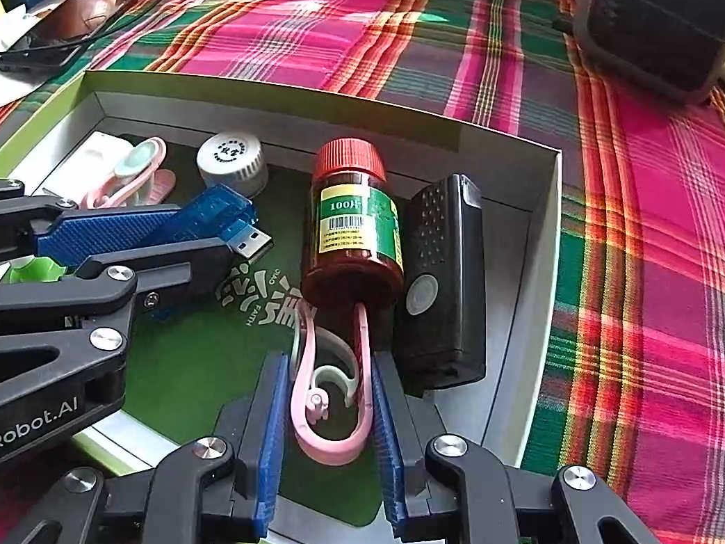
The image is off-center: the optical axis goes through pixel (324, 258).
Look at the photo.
Input: What is the position of the pink clip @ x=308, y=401 expressed in the camera frame? Axes: x right, y down, z forward. Answer in inches.
Output: (-0.2, 1.5, 4.3)
Input: Give three numbers, x, y, z, in inches: the position of the black remote relative to the camera, with axes x right, y down, z forward.
Output: (1.2, 0.8, 4.4)
Input: Where in 3D space is the brown bottle, relative to the camera? Use the camera axes x right, y down, z forward and give the answer in inches.
Output: (0.3, -0.3, 4.8)
